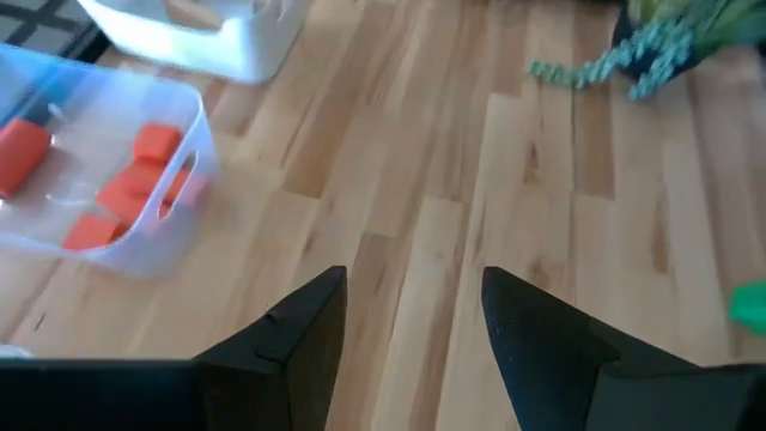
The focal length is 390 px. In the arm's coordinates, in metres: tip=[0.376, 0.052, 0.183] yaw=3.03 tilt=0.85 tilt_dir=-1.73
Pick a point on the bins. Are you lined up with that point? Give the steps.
Bins: pixel (132, 174)
Spot straight below the gripper: (388, 375)
Error right in the image: about -0.208 m
Error up in the image: about 0.147 m
Image right, in the arm's axes = (cos(yaw), sin(yaw)) = (cos(3.03), sin(3.03)) = (-0.994, 0.111)
Image up, in the arm's axes = (-sin(yaw), cos(yaw)) = (-0.111, -0.994)
Move = error right * image right + error up * image up = -0.208 * (-0.994, 0.111) + 0.147 * (-0.111, -0.994) = (0.190, -0.169) m
Goal = tip + move = (0.376, 0.052) + (0.190, -0.169) = (0.566, -0.117) m
Distance to move = sqrt(0.190^2 + (-0.169)^2) = 0.254 m
Lined up (within 0.02 m)? 0.254 >= 0.02, so no
